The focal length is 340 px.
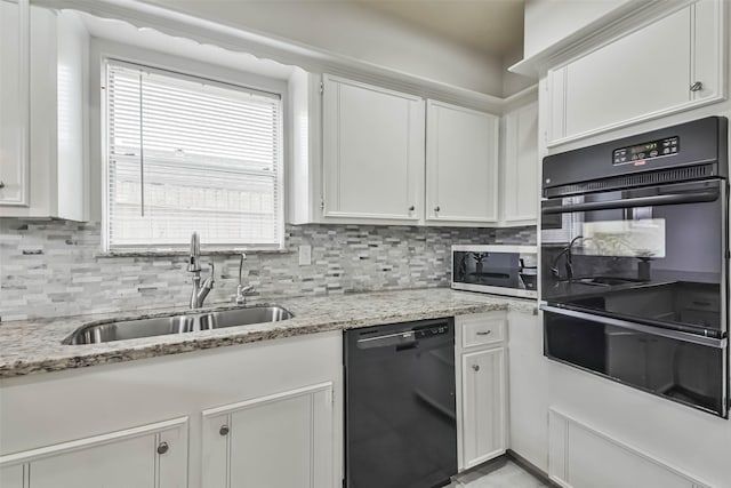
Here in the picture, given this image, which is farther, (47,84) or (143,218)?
(143,218)

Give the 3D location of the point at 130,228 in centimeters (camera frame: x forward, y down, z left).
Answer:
(172, -8, 120)

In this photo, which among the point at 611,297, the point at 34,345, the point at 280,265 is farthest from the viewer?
the point at 280,265

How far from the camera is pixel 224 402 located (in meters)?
1.24

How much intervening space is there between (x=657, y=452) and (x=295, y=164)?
7.04 feet

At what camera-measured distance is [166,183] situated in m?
1.81

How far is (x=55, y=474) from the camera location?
102 cm

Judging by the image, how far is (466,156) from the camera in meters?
2.33

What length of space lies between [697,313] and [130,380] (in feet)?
6.42

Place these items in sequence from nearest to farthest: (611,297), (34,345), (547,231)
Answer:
1. (34,345)
2. (611,297)
3. (547,231)

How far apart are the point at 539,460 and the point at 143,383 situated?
191 centimetres

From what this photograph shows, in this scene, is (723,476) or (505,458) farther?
(505,458)

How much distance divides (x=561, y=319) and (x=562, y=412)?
463 millimetres

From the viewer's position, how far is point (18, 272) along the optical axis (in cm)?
147

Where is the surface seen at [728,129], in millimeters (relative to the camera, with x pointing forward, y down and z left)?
(1149, -390, -1239)

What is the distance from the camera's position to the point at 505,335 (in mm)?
1939

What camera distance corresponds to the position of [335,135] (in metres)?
1.88

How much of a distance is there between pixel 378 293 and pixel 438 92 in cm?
139

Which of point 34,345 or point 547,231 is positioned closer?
point 34,345

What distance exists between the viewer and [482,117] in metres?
2.38

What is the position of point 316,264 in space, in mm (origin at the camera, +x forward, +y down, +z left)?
(2141, 131, 309)

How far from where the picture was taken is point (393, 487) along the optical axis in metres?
1.56

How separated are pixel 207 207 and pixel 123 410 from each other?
111cm
